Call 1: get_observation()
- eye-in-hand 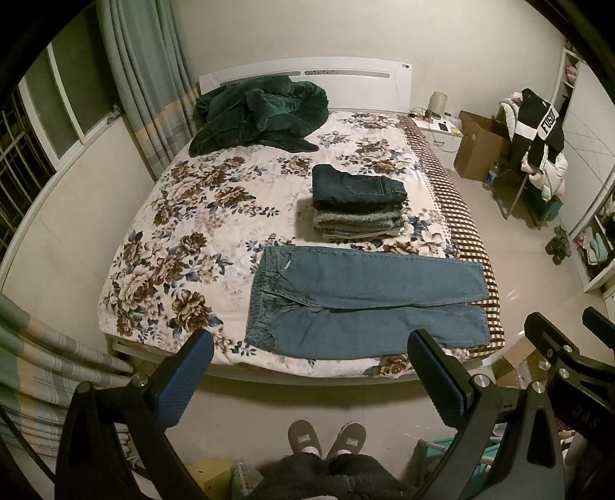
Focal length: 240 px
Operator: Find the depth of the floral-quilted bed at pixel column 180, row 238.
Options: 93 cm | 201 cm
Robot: 93 cm
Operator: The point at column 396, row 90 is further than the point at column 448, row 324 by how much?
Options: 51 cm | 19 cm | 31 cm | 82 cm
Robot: 82 cm
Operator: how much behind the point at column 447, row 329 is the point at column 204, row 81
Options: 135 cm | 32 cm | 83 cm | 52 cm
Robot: 83 cm
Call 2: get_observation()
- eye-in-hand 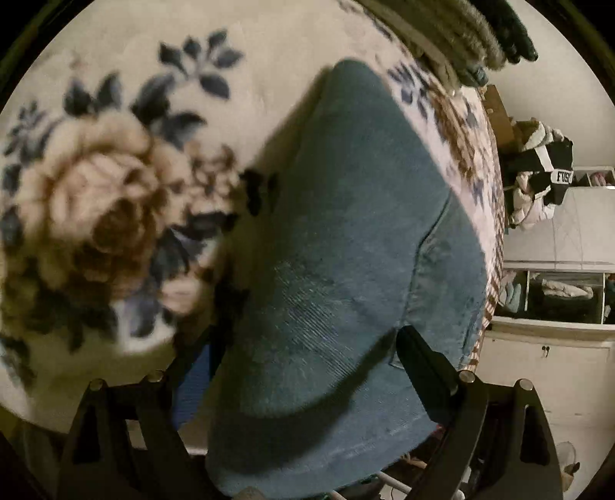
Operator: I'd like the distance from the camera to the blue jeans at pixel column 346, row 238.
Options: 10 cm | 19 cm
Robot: 10 cm
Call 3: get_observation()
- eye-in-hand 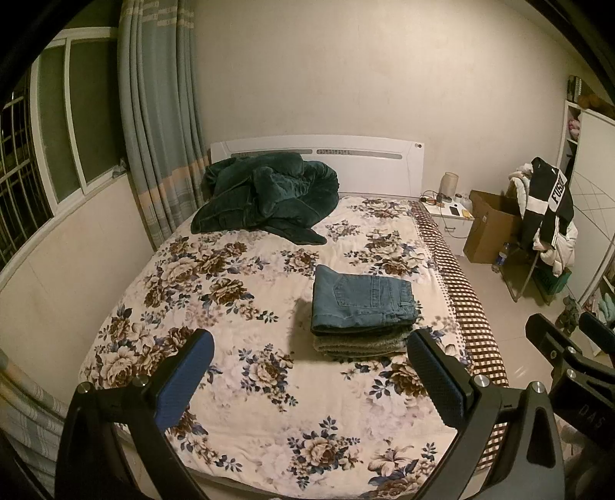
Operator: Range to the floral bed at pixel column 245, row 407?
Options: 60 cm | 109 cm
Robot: 60 cm
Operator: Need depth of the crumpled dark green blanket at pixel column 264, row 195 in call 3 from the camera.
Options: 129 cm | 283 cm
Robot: 129 cm
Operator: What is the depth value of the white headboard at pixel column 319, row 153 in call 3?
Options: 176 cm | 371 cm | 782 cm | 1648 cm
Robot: 176 cm
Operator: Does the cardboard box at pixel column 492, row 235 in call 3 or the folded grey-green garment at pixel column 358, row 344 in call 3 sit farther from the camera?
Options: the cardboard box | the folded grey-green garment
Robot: the cardboard box
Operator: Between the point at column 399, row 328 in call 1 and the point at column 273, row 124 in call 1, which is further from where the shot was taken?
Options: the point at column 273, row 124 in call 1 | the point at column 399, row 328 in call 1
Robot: the point at column 273, row 124 in call 1
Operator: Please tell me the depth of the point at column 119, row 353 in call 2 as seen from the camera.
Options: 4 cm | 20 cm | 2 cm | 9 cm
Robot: 9 cm
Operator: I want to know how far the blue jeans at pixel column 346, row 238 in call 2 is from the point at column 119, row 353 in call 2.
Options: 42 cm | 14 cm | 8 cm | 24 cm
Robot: 14 cm
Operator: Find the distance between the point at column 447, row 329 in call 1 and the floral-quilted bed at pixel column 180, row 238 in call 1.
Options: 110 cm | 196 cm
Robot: 110 cm
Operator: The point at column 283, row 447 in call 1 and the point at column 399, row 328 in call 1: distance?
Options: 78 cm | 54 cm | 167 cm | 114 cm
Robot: 78 cm
